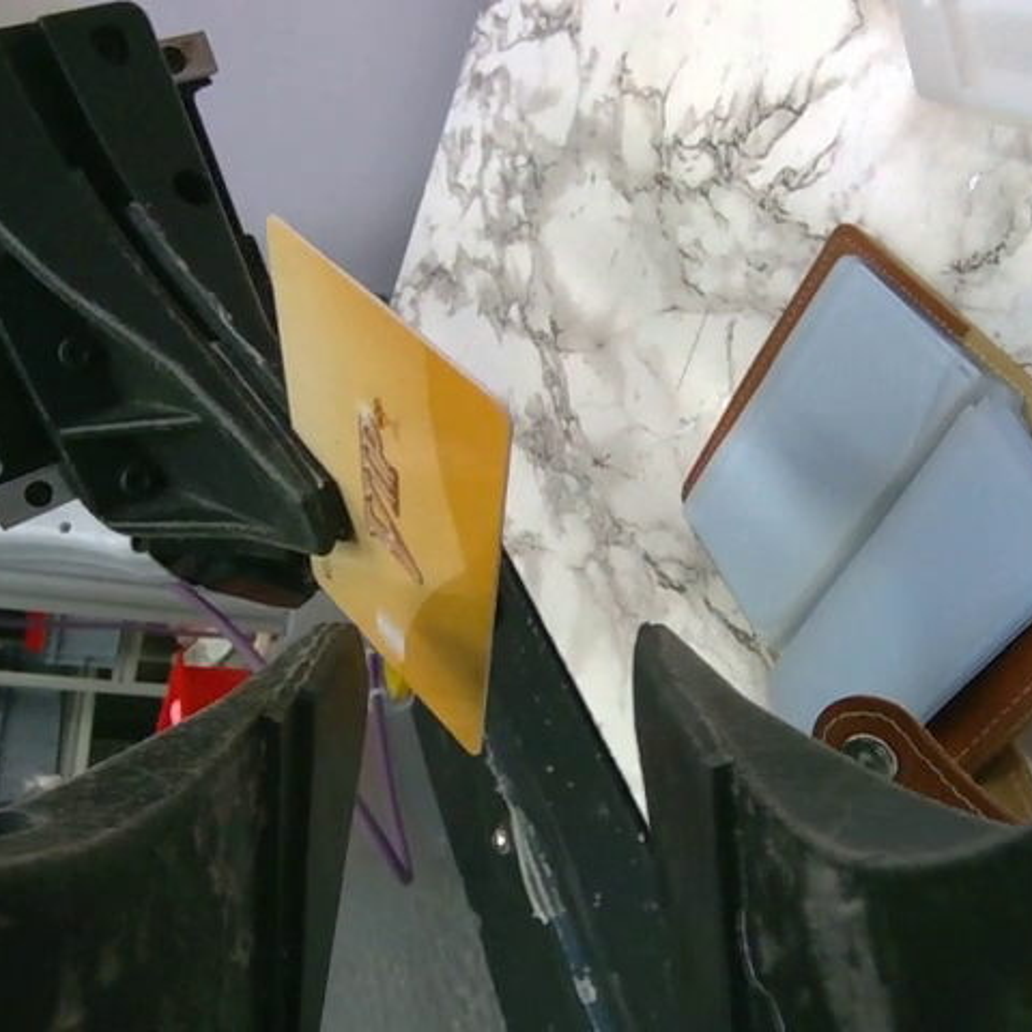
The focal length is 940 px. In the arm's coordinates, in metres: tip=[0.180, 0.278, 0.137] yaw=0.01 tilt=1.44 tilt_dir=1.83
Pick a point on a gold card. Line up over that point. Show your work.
Gold card: pixel (400, 424)
Where the gripper would land: (497, 639)
Offset right in the image: about 0.021 m, after correcting for the viewing angle (in raw pixels, the point is left of the landing spot)
Offset up in the image: about 0.022 m
Image right, in the arm's axes = (cos(yaw), sin(yaw)) = (cos(0.01), sin(0.01)) = (1.000, 0.010)
Image up, in the arm's axes = (-sin(yaw), cos(yaw)) = (-0.010, 1.000)
Move = offset right * image right + offset up * image up = 0.021 * (1.000, 0.010) + 0.022 * (-0.010, 1.000) = (0.021, 0.022) m
New position = tip + move = (0.180, 0.278) + (0.021, 0.022) = (0.201, 0.300) m
Distance to move = sqrt(0.021^2 + 0.022^2) = 0.030 m
Lined up already (within 0.02 m)? 0.030 >= 0.02, so no
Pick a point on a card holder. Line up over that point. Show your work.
Card holder: pixel (850, 403)
Where the gripper would land: (497, 639)
Offset right in the image: about -0.014 m, after correcting for the viewing angle (in raw pixels, the point is right of the landing spot)
Offset up in the image: about 0.082 m
Image right, in the arm's axes = (cos(yaw), sin(yaw)) = (cos(0.01), sin(0.01)) = (1.000, 0.010)
Image up, in the arm's axes = (-sin(yaw), cos(yaw)) = (-0.010, 1.000)
Move = offset right * image right + offset up * image up = -0.014 * (1.000, 0.010) + 0.082 * (-0.010, 1.000) = (-0.015, 0.082) m
New position = tip + move = (0.180, 0.278) + (-0.015, 0.082) = (0.165, 0.360) m
Distance to move = sqrt((-0.015)^2 + 0.082^2) = 0.083 m
Lined up already (within 0.02 m)? 0.083 >= 0.02, so no
